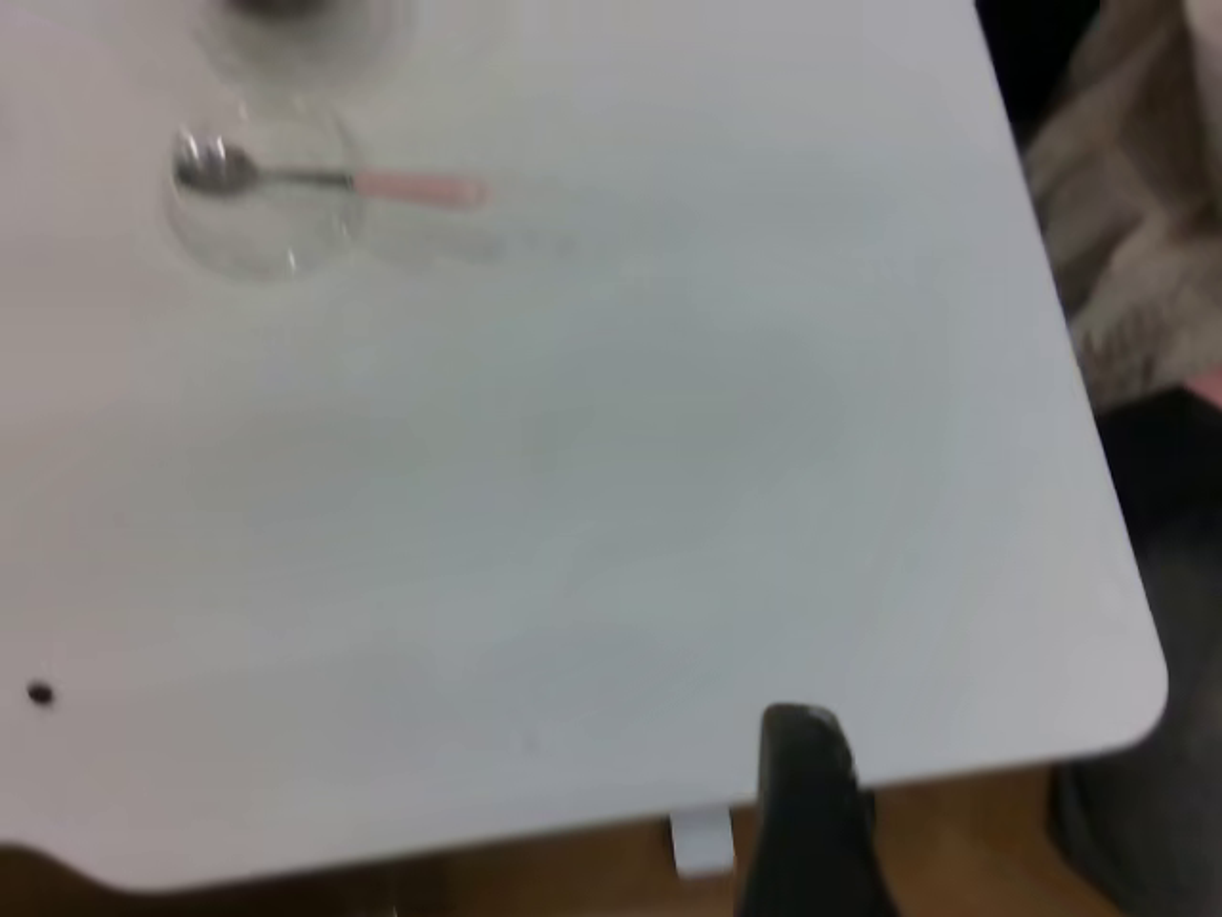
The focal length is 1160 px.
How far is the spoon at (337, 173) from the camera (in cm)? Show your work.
Actual span ~ 13.6 cm
Edges: (174, 164), (479, 182)
Apparent span = sqrt((479 - 174)**2 + (182 - 164)**2) = 306 px
Depth = focal length * actual span / apparent span = 1160 * 13.6 / 306 = 51.6 cm
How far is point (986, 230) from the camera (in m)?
0.525
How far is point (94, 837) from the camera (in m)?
0.431
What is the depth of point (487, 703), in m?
0.450
